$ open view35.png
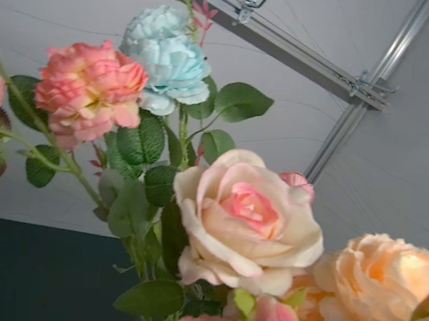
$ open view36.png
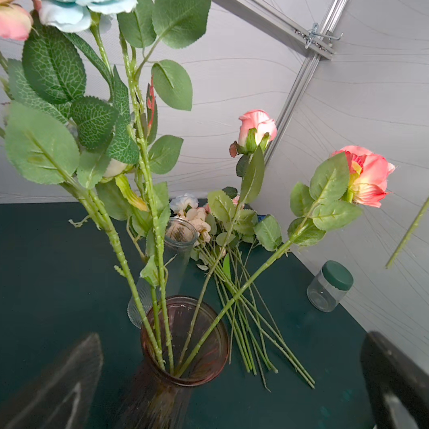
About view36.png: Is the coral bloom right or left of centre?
Right
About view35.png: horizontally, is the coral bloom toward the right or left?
Left
